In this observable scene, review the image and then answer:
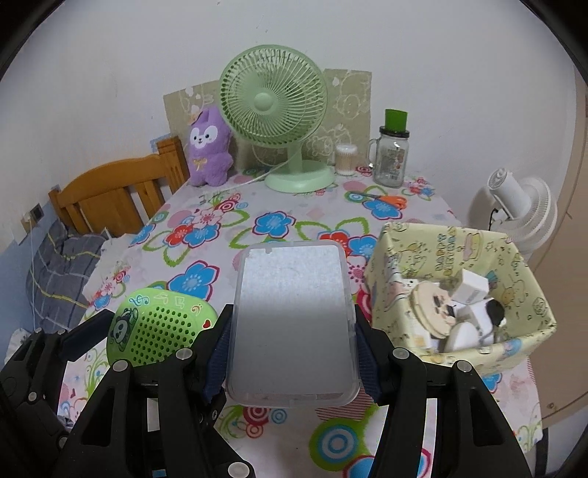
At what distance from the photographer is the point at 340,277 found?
4.24 inches

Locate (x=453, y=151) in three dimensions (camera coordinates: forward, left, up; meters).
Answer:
(0.526, -0.508, 0.316)

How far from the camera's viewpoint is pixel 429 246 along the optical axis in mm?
227

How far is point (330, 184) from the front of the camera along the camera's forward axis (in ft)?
1.682

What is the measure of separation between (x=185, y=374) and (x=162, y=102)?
2.452 feet

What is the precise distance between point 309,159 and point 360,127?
0.177 metres

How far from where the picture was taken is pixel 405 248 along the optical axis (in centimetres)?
23.3

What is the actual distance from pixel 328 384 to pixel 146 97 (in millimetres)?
815

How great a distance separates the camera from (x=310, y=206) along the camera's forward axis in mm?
444

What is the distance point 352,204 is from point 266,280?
0.376 metres

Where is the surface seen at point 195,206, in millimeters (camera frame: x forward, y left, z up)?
(491, 227, 107)

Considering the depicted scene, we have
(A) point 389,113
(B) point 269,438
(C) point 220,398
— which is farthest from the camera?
(A) point 389,113

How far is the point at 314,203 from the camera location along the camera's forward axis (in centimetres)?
45.4

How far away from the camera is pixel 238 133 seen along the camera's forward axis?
41.9 cm

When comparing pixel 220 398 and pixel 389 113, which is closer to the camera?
pixel 220 398

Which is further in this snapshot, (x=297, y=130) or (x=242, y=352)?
(x=297, y=130)

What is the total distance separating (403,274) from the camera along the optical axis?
25.7 cm
